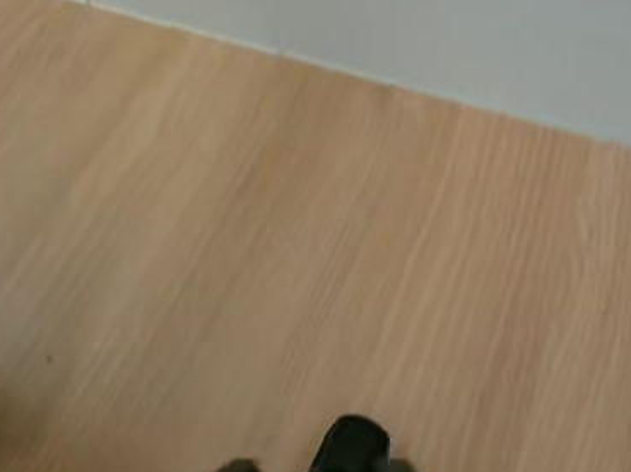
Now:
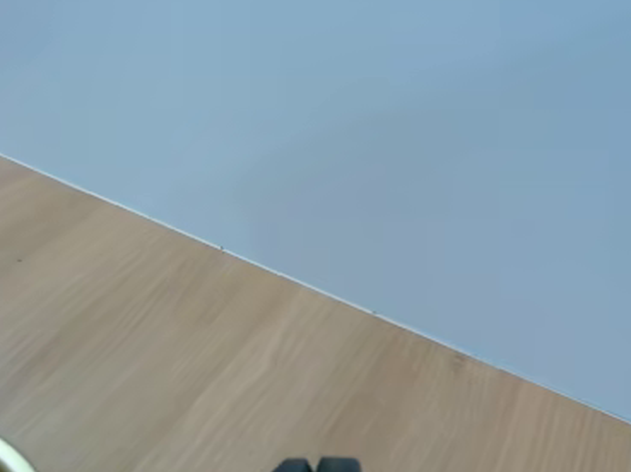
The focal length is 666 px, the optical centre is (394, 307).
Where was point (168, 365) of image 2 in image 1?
[42, 142]
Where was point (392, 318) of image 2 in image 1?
[301, 55]
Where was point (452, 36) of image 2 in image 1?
out of view
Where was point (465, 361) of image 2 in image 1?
[392, 91]
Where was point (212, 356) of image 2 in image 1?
[93, 126]
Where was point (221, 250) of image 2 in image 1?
[87, 5]
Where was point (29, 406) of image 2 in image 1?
out of view
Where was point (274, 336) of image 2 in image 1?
[163, 93]
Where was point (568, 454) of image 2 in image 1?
[516, 176]
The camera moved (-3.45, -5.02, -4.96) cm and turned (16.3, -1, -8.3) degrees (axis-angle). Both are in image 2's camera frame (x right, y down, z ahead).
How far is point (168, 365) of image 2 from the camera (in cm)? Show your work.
Same point in image 1: (42, 142)
Lens distortion: small
With the camera's turn undone = (42, 142) rotated by (-16.3, 1, 8.3) degrees = (83, 289)
Disparity in x = 83 − 168 = -85 px
Pixels from centre = 83 − 394 = -311 px
Depth = (focal length × move right − pixels from centre × move ahead) ÷ disparity = (666 × (-3.45) − (-311) × (-4.96)) ÷ (-85) = (-2297.7 − 1542.56) ÷ (-85) = -3840.26 ÷ (-85) = 45.2 cm
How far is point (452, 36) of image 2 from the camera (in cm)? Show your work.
Same point in image 1: out of view, so can't triangulate
Depth by eye ≈ 33.8 cm
